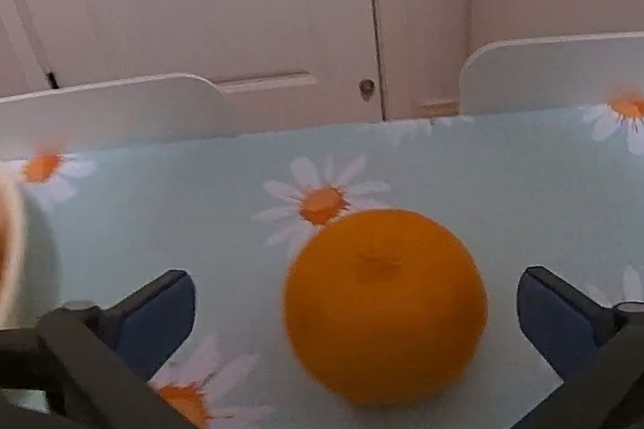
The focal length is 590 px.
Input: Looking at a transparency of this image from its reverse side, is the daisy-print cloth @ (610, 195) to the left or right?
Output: left
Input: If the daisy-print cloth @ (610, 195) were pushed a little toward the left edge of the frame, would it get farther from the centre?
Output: no
